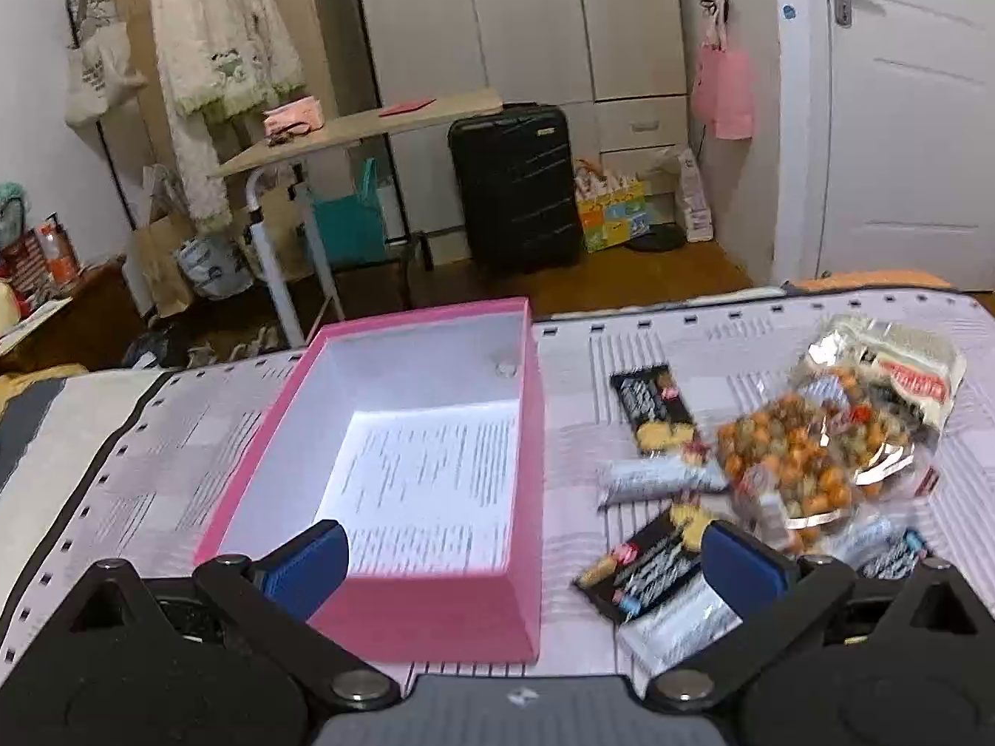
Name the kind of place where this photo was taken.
A room in a home
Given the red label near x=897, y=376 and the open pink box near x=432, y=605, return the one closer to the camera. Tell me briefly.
Going with the open pink box.
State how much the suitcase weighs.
The photo can't show how much the suitcase weighs, so I can't tell.
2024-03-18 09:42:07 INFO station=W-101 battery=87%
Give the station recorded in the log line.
W-101
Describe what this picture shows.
A gripper faces an open pink box with a printed sheet inside and a scatter of packaged snacks beside it, with a black suitcase, a small table and hanging clothes in the room behind.
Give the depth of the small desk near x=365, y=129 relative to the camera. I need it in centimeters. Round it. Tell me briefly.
Estimated at 91 cm.
